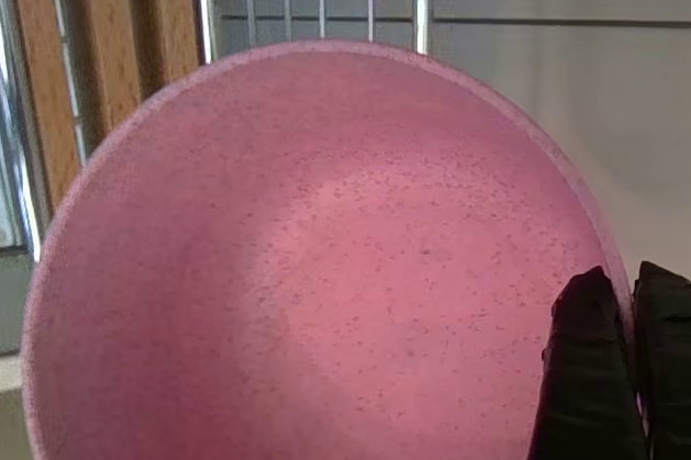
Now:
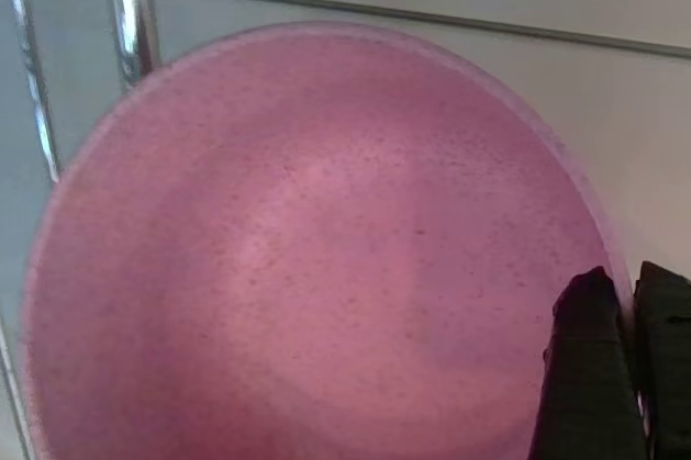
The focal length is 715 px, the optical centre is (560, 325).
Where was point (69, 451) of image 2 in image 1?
moved
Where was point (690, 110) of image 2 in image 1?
out of view
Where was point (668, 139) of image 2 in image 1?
out of view
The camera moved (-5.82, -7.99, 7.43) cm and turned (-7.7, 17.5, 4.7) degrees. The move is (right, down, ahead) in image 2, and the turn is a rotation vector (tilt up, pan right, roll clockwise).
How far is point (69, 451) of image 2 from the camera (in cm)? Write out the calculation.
Match in image 1: it moved, so can't triangulate
Estimated depth ≈ 15.6 cm
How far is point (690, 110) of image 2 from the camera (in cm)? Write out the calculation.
Match in image 1: out of view, so can't triangulate
Estimated depth ≈ 19.2 cm
